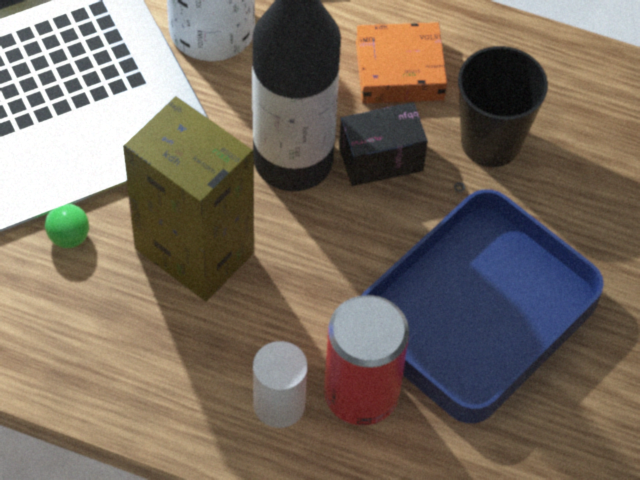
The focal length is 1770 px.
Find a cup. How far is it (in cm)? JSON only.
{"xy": [498, 94], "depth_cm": 166.6}
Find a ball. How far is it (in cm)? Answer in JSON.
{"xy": [67, 226], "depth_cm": 157.9}
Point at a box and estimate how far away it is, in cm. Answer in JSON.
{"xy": [190, 197], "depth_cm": 144.6}
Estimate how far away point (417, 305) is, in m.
1.59
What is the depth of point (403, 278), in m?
1.60
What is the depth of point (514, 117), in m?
1.58
